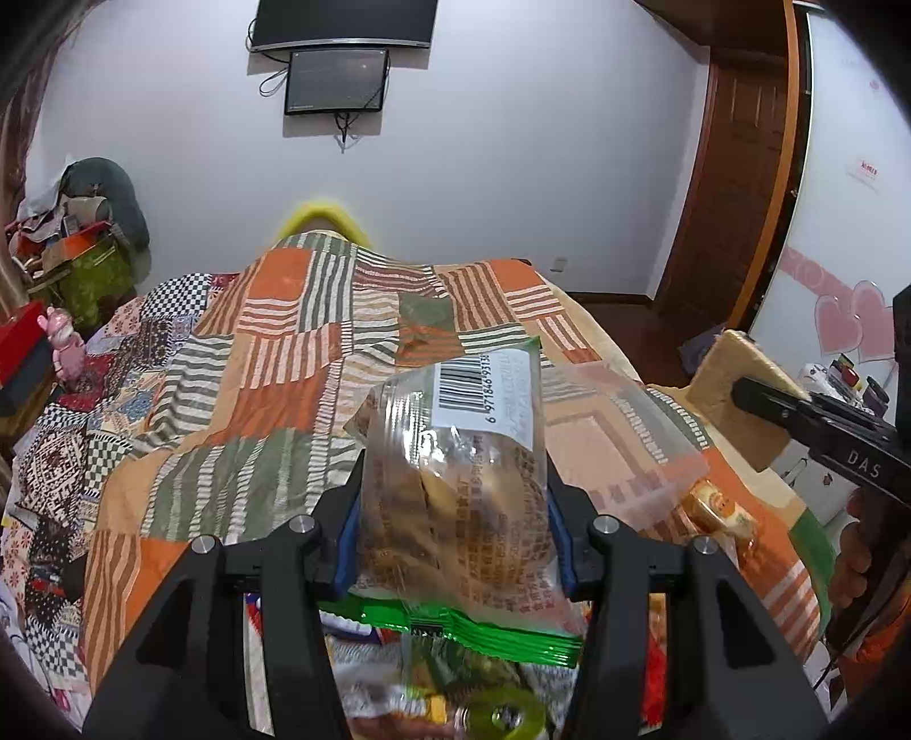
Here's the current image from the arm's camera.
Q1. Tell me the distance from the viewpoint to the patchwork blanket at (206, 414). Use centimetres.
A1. 40.5 cm.

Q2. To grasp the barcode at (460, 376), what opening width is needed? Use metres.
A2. 0.012 m.

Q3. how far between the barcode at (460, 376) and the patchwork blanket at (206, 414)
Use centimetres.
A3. 47.7 cm.

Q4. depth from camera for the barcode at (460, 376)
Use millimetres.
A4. 97 mm.

